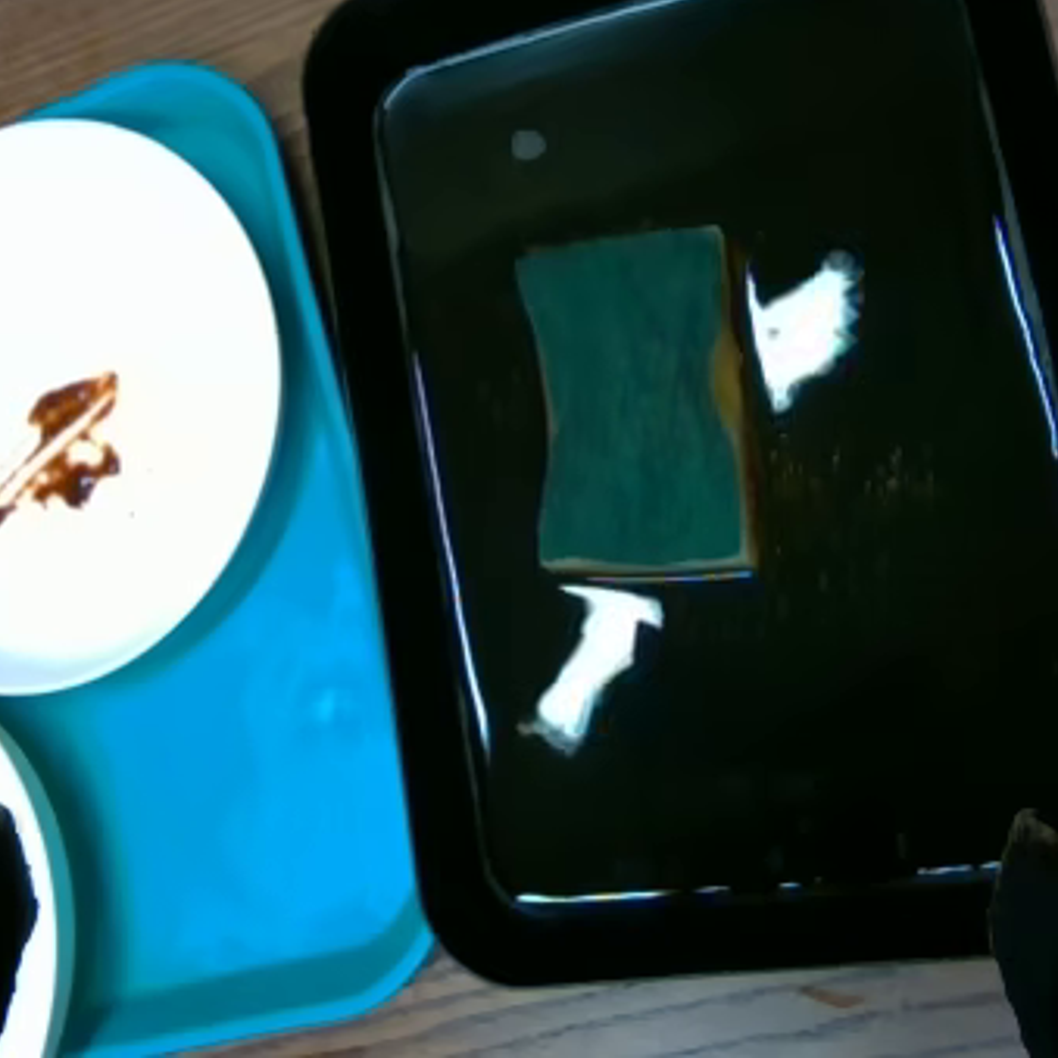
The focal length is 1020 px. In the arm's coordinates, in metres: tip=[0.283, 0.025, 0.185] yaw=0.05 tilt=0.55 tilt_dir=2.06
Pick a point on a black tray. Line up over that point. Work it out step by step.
Black tray: pixel (922, 685)
Spot straight below the gripper: (683, 667)
Error right in the picture ≈ 0.062 m
Error up in the picture ≈ -0.003 m
Picture right, in the arm's axes = (cos(yaw), sin(yaw)) = (cos(0.05), sin(0.05)) = (0.999, 0.050)
Picture up, in the arm's axes = (-sin(yaw), cos(yaw)) = (-0.050, 0.999)
Move = error right × picture right + error up × picture up = 0.062 × (0.999, 0.050) + (-0.003) × (-0.050, 0.999) = (0.062, 0.000) m
New position = tip + move = (0.283, 0.025) + (0.062, 0.000) = (0.345, 0.025) m
Length of the move = √(0.062² + 0.000²) = 0.062 m
Lined up to begin with (within 0.02 m)? 0.062 ≥ 0.02, so no
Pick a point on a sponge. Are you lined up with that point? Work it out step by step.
Sponge: pixel (638, 404)
Spot straight below the gripper: (683, 667)
Error right in the picture ≈ -0.010 m
Error up in the picture ≈ 0.070 m
Picture right, in the arm's axes = (cos(yaw), sin(yaw)) = (cos(0.05), sin(0.05)) = (0.999, 0.050)
Picture up, in the arm's axes = (-sin(yaw), cos(yaw)) = (-0.050, 0.999)
Move = error right × picture right + error up × picture up = -0.010 × (0.999, 0.050) + 0.070 × (-0.050, 0.999) = (-0.013, 0.069) m
New position = tip + move = (0.283, 0.025) + (-0.013, 0.069) = (0.270, 0.094) m
Length of the move = √((-0.013)² + 0.069²) = 0.070 m
Lined up (within 0.02 m)? 0.070 ≥ 0.02, so no
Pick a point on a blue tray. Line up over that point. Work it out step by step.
Blue tray: pixel (238, 750)
Spot straight below the gripper: (683, 667)
Error right in the picture ≈ -0.137 m
Error up in the picture ≈ -0.031 m
Picture right, in the arm's axes = (cos(yaw), sin(yaw)) = (cos(0.05), sin(0.05)) = (0.999, 0.050)
Picture up, in the arm's axes = (-sin(yaw), cos(yaw)) = (-0.050, 0.999)
Move = error right × picture right + error up × picture up = -0.137 × (0.999, 0.050) + (-0.031) × (-0.050, 0.999) = (-0.135, -0.038) m
New position = tip + move = (0.283, 0.025) + (-0.135, -0.038) = (0.148, -0.013) m
Length of the move = √((-0.135)² + (-0.038)²) = 0.140 m
Lined up to begin with (within 0.02 m)? 0.140 ≥ 0.02, so no
